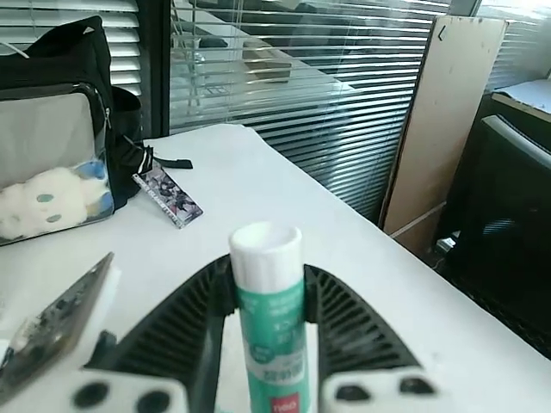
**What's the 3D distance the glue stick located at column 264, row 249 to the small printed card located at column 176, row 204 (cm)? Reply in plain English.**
Going straight from the glue stick located at column 264, row 249 to the small printed card located at column 176, row 204 covers 46.0 cm.

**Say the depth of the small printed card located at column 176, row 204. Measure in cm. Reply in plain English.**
The distance between the lens and the small printed card located at column 176, row 204 is 54.9 cm.

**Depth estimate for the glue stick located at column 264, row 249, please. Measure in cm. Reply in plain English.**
Measured from the camera, the glue stick located at column 264, row 249 is 11.3 cm away.

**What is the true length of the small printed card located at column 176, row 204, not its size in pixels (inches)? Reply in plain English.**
Physically, the small printed card located at column 176, row 204 is about 3.8 in in length.

